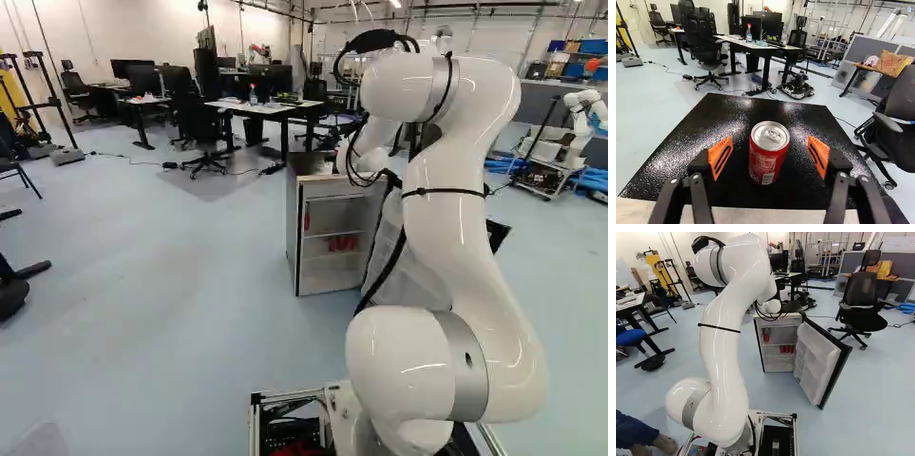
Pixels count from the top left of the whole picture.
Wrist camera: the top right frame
Tell me how far it is between the red can @ (769, 157) and pixel (667, 12). Measure in cm.
About 669 cm.
What depth does the camera see the red can @ (769, 157) at, in cm?
About 14 cm.
Compute the depth of pixel (798, 199) in camera coordinates. Measure in cm.
About 19 cm.
Say whether pixel (667, 12) is located less than 200 cm from the camera that shot this.
No.
